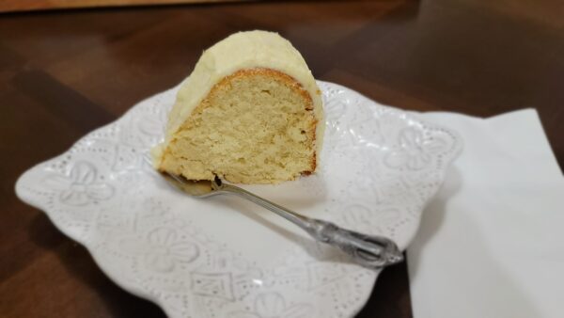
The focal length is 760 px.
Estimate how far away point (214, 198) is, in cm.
49.9
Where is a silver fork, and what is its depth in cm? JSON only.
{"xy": [313, 227], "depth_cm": 45.8}
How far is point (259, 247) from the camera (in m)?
0.468
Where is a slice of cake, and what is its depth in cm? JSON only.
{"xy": [245, 114], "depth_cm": 46.6}
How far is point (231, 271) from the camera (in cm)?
45.2
